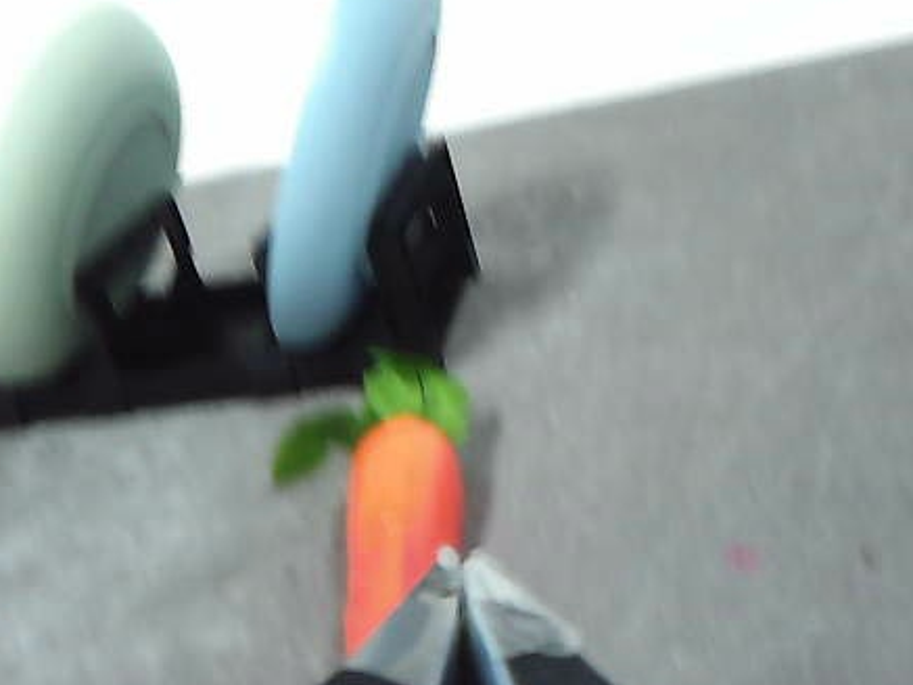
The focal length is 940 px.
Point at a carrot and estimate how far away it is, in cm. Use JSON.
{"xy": [408, 495], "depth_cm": 31.7}
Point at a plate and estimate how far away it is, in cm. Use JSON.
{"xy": [82, 161], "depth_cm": 42.1}
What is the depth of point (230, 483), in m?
0.411
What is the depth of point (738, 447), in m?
0.349
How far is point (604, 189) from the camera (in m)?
0.592
